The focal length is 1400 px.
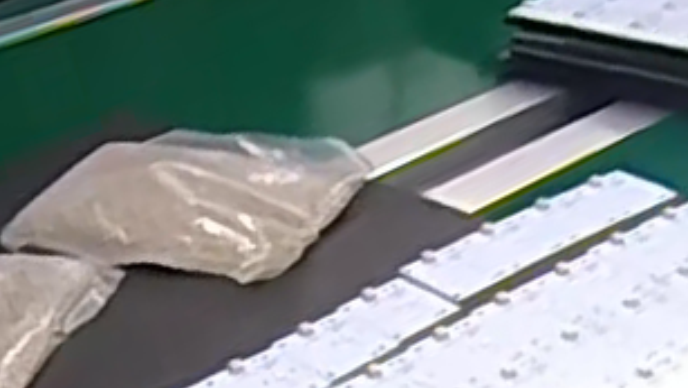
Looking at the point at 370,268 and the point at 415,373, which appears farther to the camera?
the point at 370,268

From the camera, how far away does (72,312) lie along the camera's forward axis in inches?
28.93

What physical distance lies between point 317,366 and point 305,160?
213 mm

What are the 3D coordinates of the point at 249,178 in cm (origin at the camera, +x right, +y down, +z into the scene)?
(-5.6, -0.9, 83.5)

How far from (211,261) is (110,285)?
0.189 feet

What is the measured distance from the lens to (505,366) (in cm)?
68.4

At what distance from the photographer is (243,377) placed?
67.5 centimetres

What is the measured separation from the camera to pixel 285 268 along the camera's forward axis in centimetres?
74.6

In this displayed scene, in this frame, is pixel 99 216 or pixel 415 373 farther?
pixel 99 216

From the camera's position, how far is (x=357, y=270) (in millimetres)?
758

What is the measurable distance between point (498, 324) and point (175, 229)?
196 millimetres

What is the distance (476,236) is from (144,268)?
18.6 cm

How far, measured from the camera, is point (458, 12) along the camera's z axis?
154.6 cm

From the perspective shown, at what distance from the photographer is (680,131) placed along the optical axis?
101.3cm

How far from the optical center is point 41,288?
0.739m

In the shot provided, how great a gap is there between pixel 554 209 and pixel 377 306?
0.474 ft

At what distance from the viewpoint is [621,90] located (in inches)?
39.80

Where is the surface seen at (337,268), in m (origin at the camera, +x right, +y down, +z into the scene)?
(-0.004, 0.040, 0.760)

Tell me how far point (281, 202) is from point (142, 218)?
8.1cm

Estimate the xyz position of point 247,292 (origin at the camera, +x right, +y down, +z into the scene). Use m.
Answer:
(-0.051, 0.052, 0.742)
